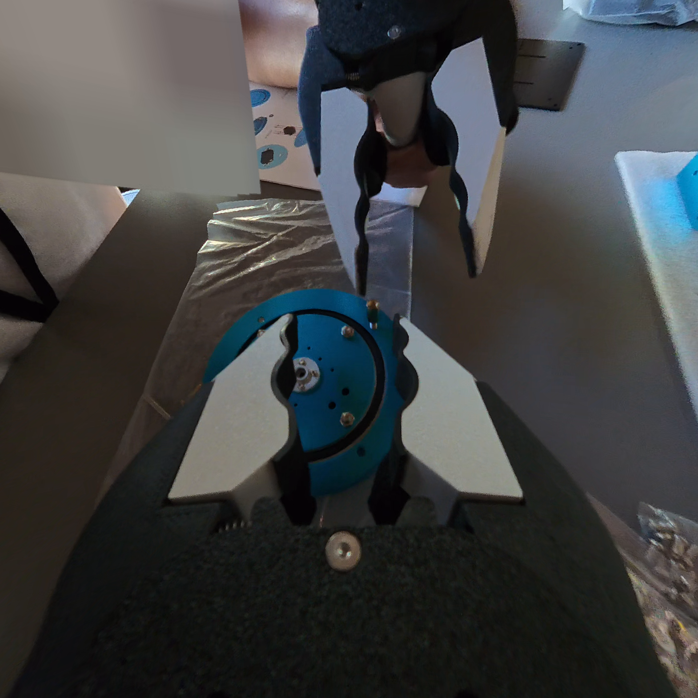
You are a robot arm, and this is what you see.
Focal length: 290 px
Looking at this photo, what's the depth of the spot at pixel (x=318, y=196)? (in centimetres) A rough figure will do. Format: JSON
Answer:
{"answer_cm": 26}
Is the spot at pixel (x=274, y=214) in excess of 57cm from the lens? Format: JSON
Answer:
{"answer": false}
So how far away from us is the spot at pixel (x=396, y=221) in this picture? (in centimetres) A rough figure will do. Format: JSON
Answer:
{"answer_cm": 24}
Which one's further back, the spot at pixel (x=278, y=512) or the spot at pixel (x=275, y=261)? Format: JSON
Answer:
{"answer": "spot at pixel (x=275, y=261)"}
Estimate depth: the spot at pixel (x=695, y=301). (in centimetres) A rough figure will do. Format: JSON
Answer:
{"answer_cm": 18}
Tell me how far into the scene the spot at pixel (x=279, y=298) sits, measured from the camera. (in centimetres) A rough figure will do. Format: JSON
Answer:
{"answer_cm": 19}
